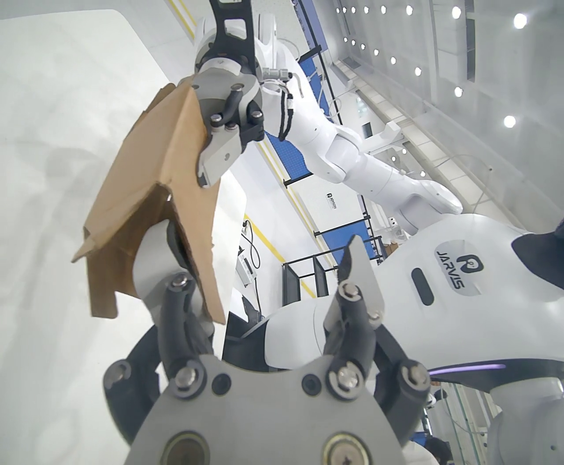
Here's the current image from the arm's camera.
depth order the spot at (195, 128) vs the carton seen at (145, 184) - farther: The spot at (195, 128).
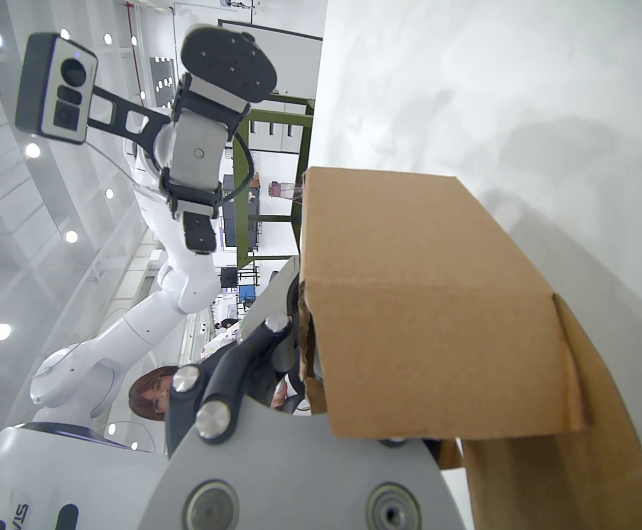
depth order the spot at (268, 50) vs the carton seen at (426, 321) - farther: The spot at (268, 50).
